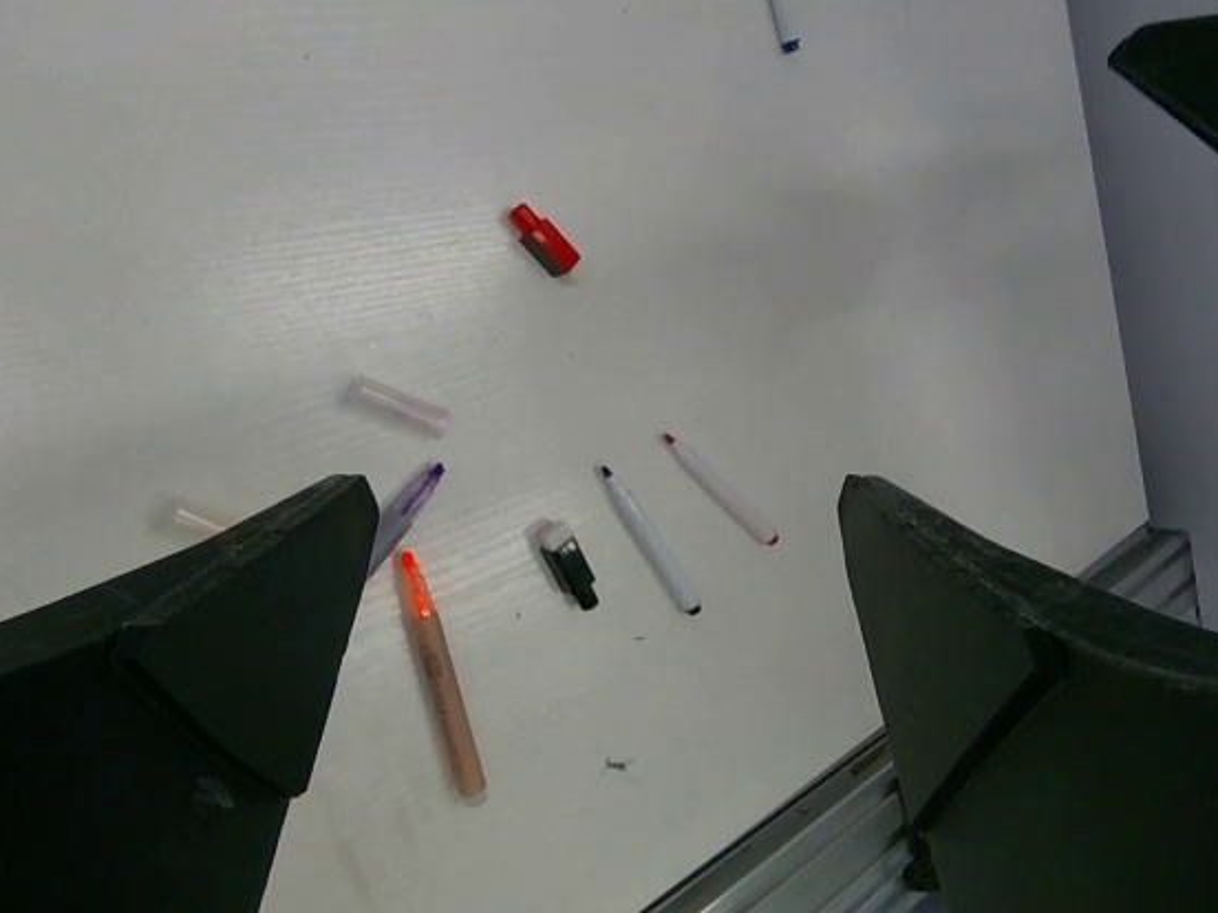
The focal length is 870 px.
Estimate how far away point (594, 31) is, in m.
0.395
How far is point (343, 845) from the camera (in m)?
0.319
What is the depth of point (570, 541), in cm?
37.1
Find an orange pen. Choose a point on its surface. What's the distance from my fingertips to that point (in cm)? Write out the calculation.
Where the fingertips would meet: pixel (603, 490), depth ≈ 14.9 cm
Orange pen: pixel (422, 620), depth ≈ 33.5 cm
Forward = object depth - fingertip depth = 33.5 - 14.9 = 18.6 cm
Right of the fingertips ≈ -7.8 cm
Down from the fingertips ≈ 7.1 cm
Total distance = √(forward² + right² + down²) = √(18.6² + (-7.8)² + 7.1²) = 21.4 cm
